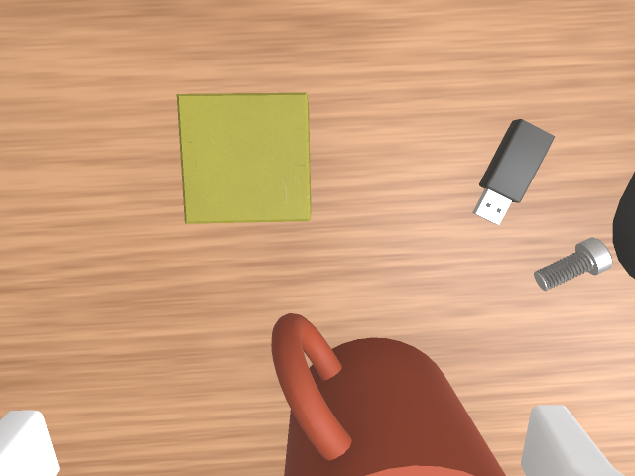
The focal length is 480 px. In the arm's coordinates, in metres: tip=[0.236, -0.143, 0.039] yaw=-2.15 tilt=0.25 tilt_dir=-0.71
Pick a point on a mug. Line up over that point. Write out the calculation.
Mug: pixel (372, 408)
Where the gripper would land: (294, 376)
Offset right in the image ~ 0.024 m
Offset up in the image ~ -0.019 m
Image right, in the arm's axes = (cos(yaw), sin(yaw)) = (cos(-2.15), sin(-2.15)) = (-0.547, -0.837)
Image up, in the arm's axes = (-sin(yaw), cos(yaw)) = (0.837, -0.547)
Move = offset right * image right + offset up * image up = 0.024 * (-0.547, -0.837) + (-0.019) * (0.837, -0.547) = (-0.029, -0.010) m
New position = tip + move = (0.236, -0.143) + (-0.029, -0.010) = (0.207, -0.153) m
Length of the move = sqrt((-0.029)**2 + (-0.010)**2) = 0.031 m
Already lined up (within 0.02 m)? 0.031 >= 0.02, so no
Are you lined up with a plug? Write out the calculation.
Plug: pixel (512, 169)
Where the gripper would land: (294, 376)
Offset right in the image ~ 0.089 m
Offset up in the image ~ 0.059 m
Image right, in the arm's axes = (cos(yaw), sin(yaw)) = (cos(-2.15), sin(-2.15)) = (-0.547, -0.837)
Image up, in the arm's axes = (-sin(yaw), cos(yaw)) = (0.837, -0.547)
Move = offset right * image right + offset up * image up = 0.089 * (-0.547, -0.837) + 0.059 * (0.837, -0.547) = (0.001, -0.107) m
New position = tip + move = (0.236, -0.143) + (0.001, -0.107) = (0.237, -0.250) m
Length of the move = sqrt(0.001**2 + (-0.107)**2) = 0.107 m
Lined up (within 0.02 m)? 0.107 >= 0.02, so no
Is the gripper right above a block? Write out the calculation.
Block: pixel (244, 157)
Where the gripper would land: (294, 376)
Offset right in the image ~ -0.018 m
Offset up in the image ~ 0.065 m
Image right, in the arm's axes = (cos(yaw), sin(yaw)) = (cos(-2.15), sin(-2.15)) = (-0.547, -0.837)
Image up, in the arm's axes = (-sin(yaw), cos(yaw)) = (0.837, -0.547)
Move = offset right * image right + offset up * image up = -0.018 * (-0.547, -0.837) + 0.065 * (0.837, -0.547) = (0.064, -0.020) m
New position = tip + move = (0.236, -0.143) + (0.064, -0.020) = (0.300, -0.163) m
Length of the move = sqrt(0.064**2 + (-0.020)**2) = 0.067 m
Lined up (within 0.02 m)? 0.067 >= 0.02, so no
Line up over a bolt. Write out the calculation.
Bolt: pixel (575, 264)
Where the gripper would land: (294, 376)
Offset right in the image ~ 0.119 m
Offset up in the image ~ 0.018 m
Image right, in the arm's axes = (cos(yaw), sin(yaw)) = (cos(-2.15), sin(-2.15)) = (-0.547, -0.837)
Image up, in the arm's axes = (-sin(yaw), cos(yaw)) = (0.837, -0.547)
Move = offset right * image right + offset up * image up = 0.119 * (-0.547, -0.837) + 0.018 * (0.837, -0.547) = (-0.050, -0.109) m
New position = tip + move = (0.236, -0.143) + (-0.050, -0.109) = (0.186, -0.252) m
Length of the move = sqrt((-0.050)**2 + (-0.109)**2) = 0.120 m
Already lined up (within 0.02 m)? 0.120 >= 0.02, so no
